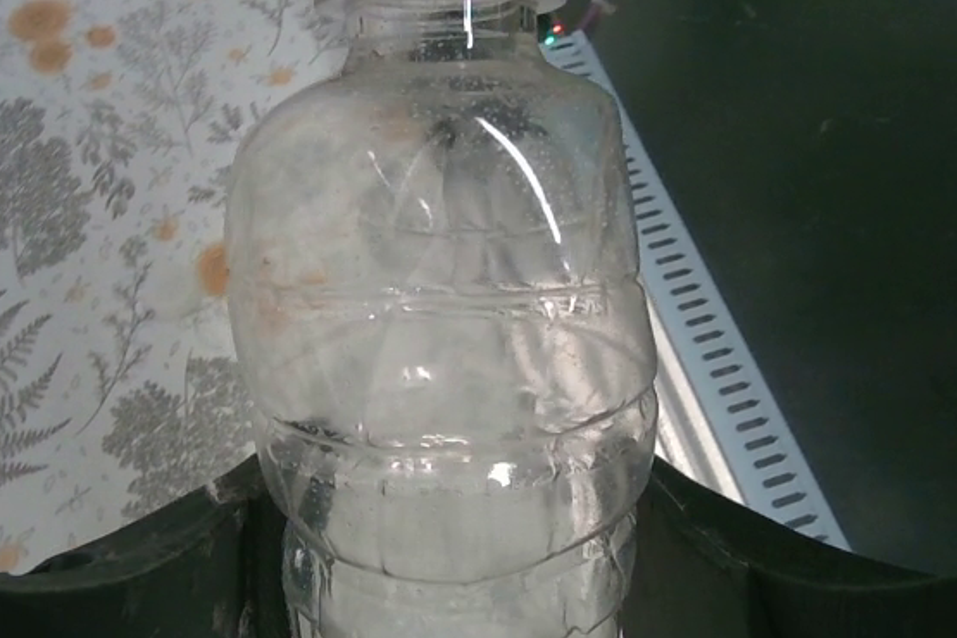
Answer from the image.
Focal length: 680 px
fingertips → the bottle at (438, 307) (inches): 3.2
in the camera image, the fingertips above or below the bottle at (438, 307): below
